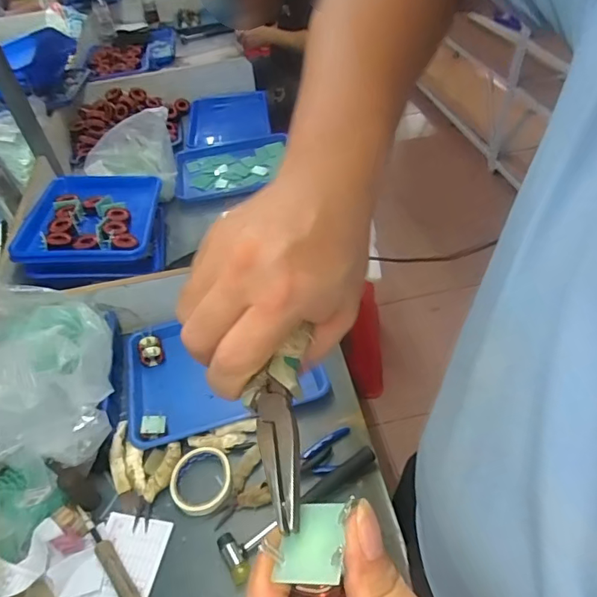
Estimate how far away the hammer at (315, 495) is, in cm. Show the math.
Edge pixels: (229, 571), (368, 446)
Actual size across the view: about 26.0 cm
Size in pixels = sqrt((368 - 229)^2 + (571 - 446)^2) = 187 px
Focal length: about 470 px
Distance = focal length * actual size / size in pixels = 470 * 26.0 / 187 = 65.3 cm
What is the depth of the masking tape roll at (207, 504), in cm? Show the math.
Edge pixels: (201, 447), (201, 516)
Actual size across the view: about 10.3 cm
Size in pixels = 516 - 447 = 69 px
Distance = focal length * actual size / size in pixels = 470 * 10.3 / 69 = 70.2 cm
